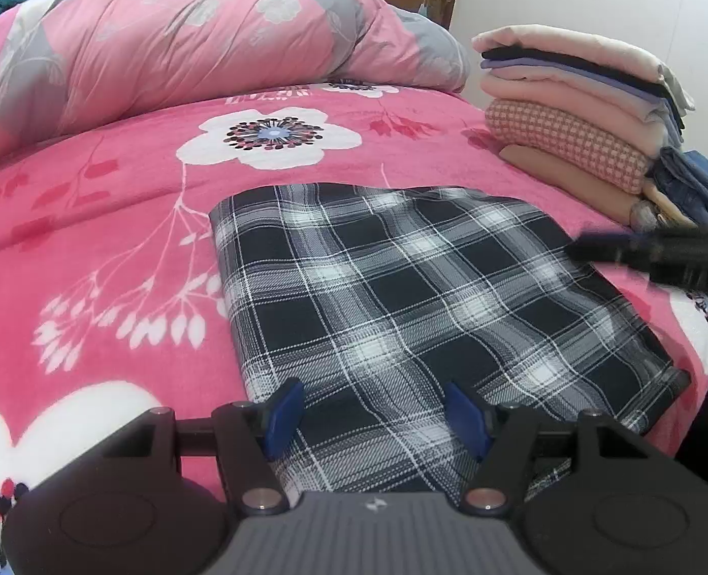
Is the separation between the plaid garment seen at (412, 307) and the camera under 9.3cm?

No.

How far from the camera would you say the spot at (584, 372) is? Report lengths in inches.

6.4in.

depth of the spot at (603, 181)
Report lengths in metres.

0.413m.

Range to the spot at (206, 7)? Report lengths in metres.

0.493m.

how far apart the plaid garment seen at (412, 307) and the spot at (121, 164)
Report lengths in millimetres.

394mm.

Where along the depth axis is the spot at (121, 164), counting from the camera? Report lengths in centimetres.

37.7cm.

